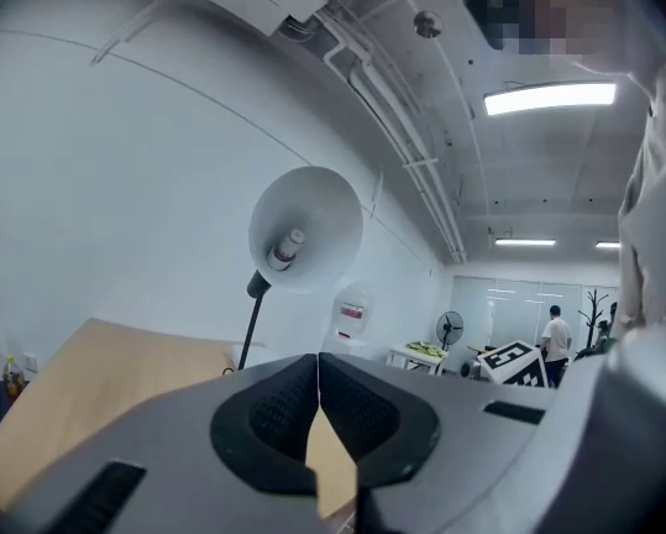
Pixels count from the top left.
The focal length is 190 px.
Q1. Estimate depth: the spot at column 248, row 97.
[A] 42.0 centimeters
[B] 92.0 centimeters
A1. [B]

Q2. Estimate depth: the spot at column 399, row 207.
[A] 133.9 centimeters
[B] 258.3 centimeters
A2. [B]

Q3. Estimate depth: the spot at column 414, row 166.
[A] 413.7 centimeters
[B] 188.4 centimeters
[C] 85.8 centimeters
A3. [B]

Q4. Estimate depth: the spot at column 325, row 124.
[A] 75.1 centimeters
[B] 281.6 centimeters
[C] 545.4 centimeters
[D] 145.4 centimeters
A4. [D]

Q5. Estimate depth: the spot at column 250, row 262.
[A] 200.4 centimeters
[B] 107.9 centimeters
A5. [B]

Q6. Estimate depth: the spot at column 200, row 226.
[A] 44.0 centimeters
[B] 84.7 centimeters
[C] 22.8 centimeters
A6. [B]

